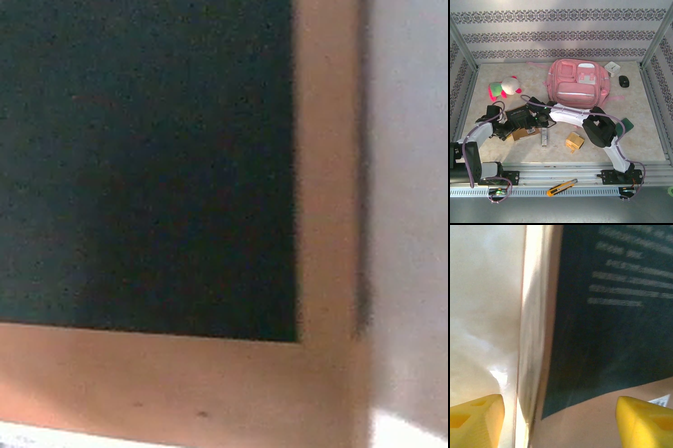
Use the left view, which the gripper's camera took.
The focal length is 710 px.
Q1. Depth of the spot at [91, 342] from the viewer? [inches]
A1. The camera is 4.2 inches from the spot at [91, 342].

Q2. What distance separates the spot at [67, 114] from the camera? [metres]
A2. I'd estimate 0.100 metres.

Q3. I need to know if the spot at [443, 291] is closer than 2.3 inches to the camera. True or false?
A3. false

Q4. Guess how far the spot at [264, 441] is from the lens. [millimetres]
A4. I'd say 103 millimetres.

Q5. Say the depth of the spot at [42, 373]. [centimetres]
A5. I'd say 10.9 centimetres.

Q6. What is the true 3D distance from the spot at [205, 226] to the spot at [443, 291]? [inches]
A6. 1.4 inches or so.

